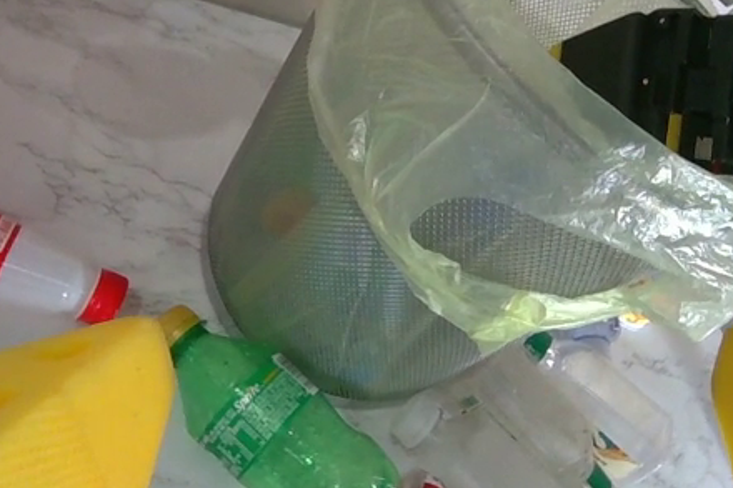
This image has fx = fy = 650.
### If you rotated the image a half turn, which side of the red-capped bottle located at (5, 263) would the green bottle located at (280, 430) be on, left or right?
left

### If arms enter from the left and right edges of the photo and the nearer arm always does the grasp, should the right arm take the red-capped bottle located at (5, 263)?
no

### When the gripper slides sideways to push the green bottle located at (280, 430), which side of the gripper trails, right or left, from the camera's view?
right

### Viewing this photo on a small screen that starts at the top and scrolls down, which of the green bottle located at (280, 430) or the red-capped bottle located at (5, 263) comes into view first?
the red-capped bottle

